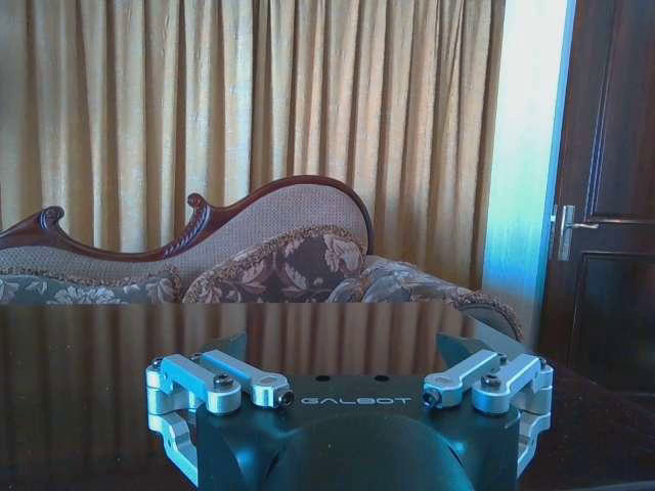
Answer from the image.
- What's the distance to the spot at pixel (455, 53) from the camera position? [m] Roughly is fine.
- ~2.49 metres
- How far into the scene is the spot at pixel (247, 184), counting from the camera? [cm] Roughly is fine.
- ~221 centimetres
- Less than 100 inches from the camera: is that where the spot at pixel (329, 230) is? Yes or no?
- Yes
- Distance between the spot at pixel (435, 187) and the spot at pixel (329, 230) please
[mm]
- ~1224 millimetres
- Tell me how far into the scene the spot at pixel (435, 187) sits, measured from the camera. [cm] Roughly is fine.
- ~257 centimetres
